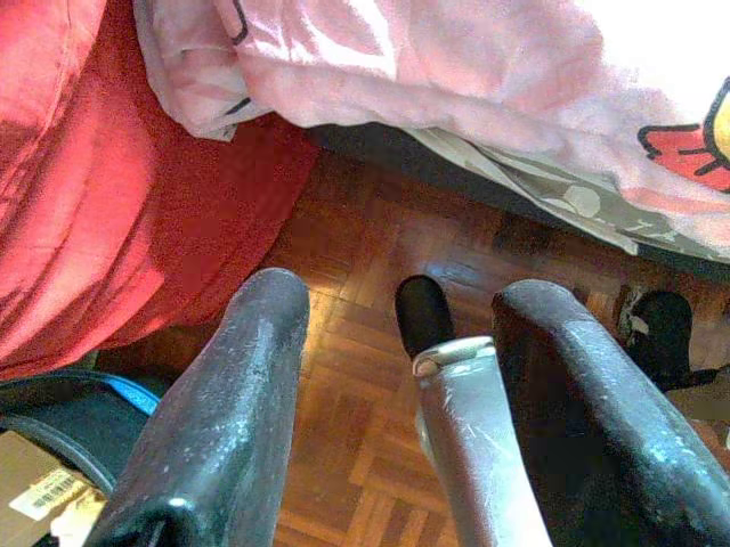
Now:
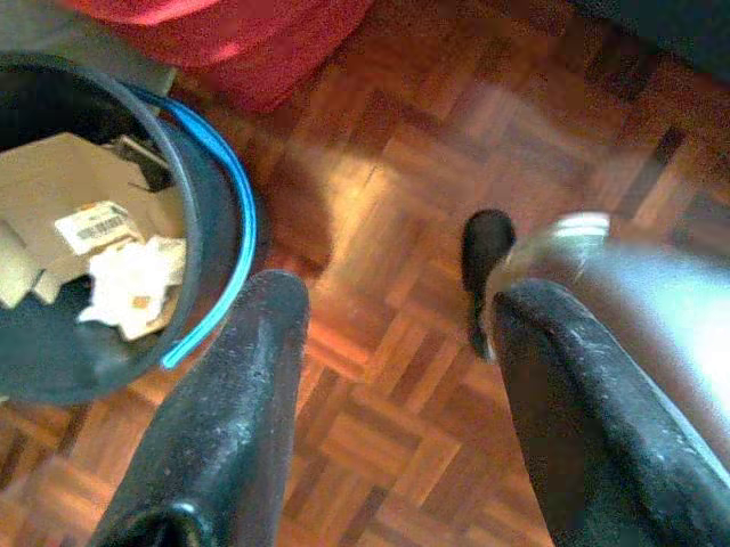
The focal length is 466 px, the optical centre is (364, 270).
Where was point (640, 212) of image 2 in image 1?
hidden
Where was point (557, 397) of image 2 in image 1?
on the gripper
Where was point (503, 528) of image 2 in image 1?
out of view
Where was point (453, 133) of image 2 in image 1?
[381, 317]
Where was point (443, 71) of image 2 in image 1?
[361, 263]
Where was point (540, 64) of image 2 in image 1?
[447, 243]
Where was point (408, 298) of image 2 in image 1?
[371, 473]
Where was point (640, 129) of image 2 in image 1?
hidden
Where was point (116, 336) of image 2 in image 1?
out of view
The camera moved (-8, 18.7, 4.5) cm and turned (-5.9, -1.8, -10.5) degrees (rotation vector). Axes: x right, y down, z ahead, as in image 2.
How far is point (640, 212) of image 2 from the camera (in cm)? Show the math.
In image 1: hidden, so can't triangulate
Estimated depth: about 60.4 cm
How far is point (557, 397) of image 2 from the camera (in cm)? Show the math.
In image 1: it moves with the camera, so can't triangulate
Estimated depth: about 7.0 cm
